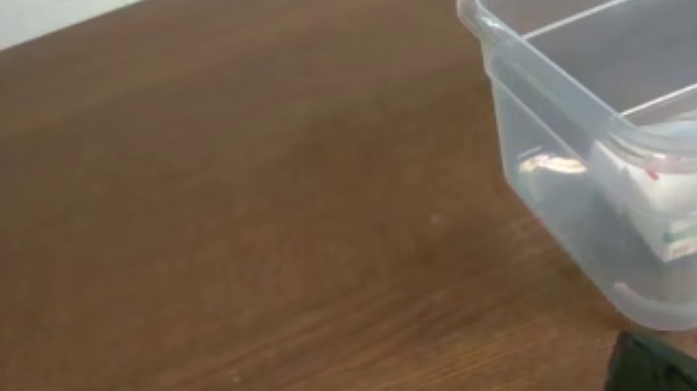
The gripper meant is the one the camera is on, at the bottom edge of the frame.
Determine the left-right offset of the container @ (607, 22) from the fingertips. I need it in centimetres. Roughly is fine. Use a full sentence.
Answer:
To line the gripper up with the container @ (607, 22), it needs to move 15 cm right.
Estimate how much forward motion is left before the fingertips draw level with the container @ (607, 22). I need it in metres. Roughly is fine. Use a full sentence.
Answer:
Projected onto the approach axis, the distance from the fingertips to the container @ (607, 22) comes to 0.23 m.
